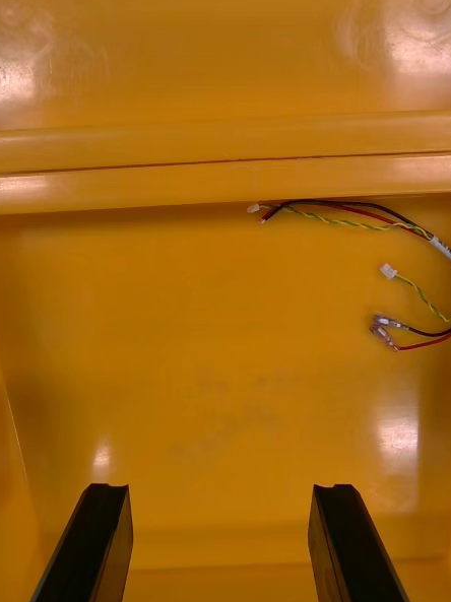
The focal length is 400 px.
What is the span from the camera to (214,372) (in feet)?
0.831

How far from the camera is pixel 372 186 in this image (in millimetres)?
160

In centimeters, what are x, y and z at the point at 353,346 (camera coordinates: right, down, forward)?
(8.0, 2.9, 25.0)

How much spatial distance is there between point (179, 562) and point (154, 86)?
0.322 meters

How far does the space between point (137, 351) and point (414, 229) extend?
179 millimetres

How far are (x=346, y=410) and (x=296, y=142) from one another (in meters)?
0.180

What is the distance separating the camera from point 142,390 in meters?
0.256

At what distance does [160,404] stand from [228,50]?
8.14 inches

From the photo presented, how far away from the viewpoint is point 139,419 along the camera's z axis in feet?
0.861

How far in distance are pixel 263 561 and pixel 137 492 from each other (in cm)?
11.2

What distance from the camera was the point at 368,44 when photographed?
20.1cm

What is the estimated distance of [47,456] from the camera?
0.270m

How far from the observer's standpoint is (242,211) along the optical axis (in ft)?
0.737

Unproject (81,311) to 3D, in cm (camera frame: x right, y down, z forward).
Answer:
(-8.6, 0.6, 24.0)

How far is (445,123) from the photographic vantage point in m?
0.154

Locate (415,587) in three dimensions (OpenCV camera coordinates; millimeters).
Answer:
(138, 207, 287)

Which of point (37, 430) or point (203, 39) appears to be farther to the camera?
point (37, 430)

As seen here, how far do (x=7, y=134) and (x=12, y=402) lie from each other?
176 millimetres

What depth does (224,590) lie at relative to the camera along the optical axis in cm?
28.9

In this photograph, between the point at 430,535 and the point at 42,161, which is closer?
the point at 42,161

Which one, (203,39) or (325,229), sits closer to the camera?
(203,39)

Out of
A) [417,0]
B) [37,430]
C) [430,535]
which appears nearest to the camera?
[417,0]

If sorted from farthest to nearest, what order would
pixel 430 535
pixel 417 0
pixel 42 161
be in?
pixel 430 535
pixel 417 0
pixel 42 161
